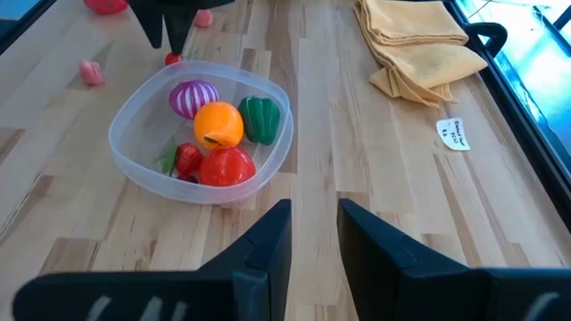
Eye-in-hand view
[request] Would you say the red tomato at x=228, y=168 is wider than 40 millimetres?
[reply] Yes.
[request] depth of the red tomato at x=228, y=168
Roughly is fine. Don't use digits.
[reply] Two hundred seventy-seven millimetres.
